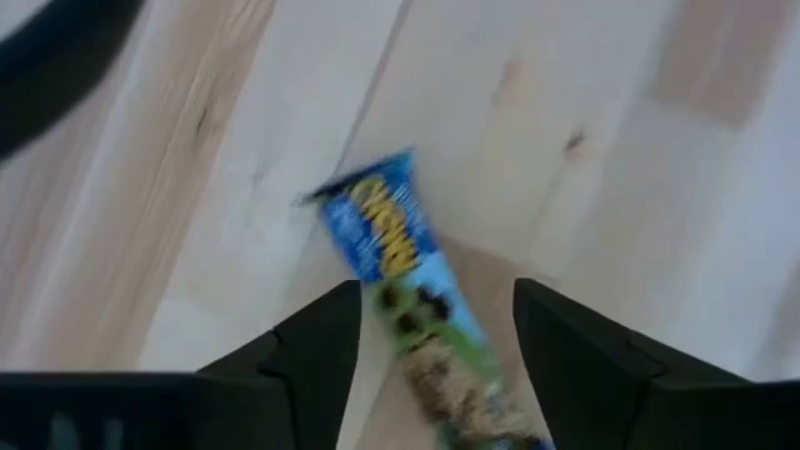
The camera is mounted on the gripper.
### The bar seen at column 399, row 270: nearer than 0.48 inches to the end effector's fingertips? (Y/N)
N

